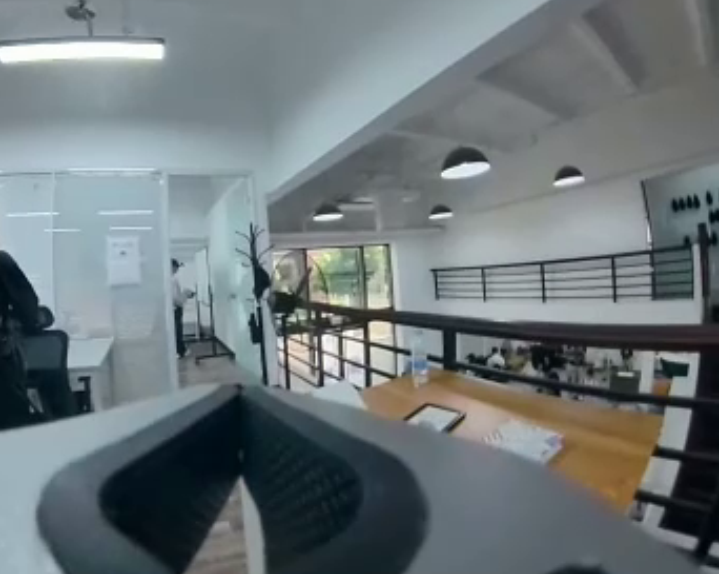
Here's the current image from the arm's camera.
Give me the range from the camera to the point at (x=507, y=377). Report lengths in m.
1.45 m

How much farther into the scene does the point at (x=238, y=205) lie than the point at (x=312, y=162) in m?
0.89 m

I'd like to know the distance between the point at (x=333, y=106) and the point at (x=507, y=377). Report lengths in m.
2.01 m

